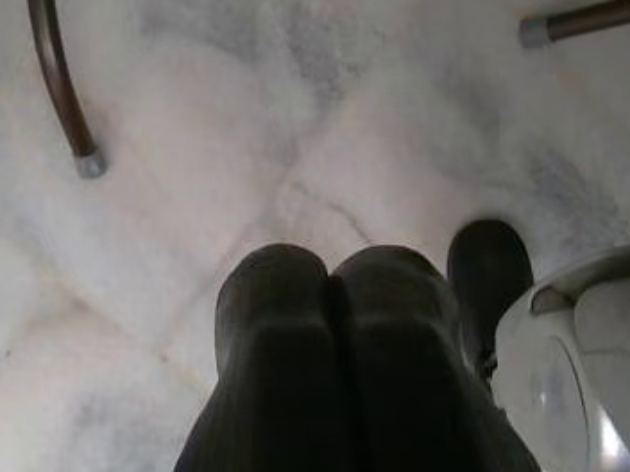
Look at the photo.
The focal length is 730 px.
The spot at x=199, y=229 is at a depth of 65.9 centimeters.
The spot at x=124, y=446 is at a depth of 66.7 centimeters.
The spot at x=457, y=27 is at a depth of 64.2 centimeters.
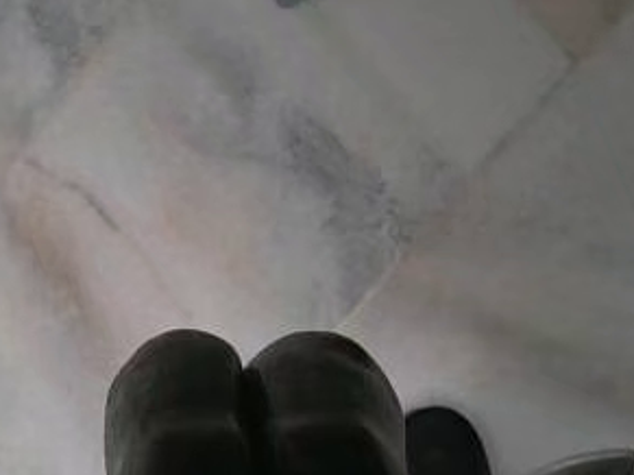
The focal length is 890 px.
The spot at x=356, y=53 is at a depth of 69.4 centimeters.
The spot at x=443, y=29 is at a depth of 69.6 centimeters.
The spot at x=493, y=68 is at a depth of 69.2 centimeters.
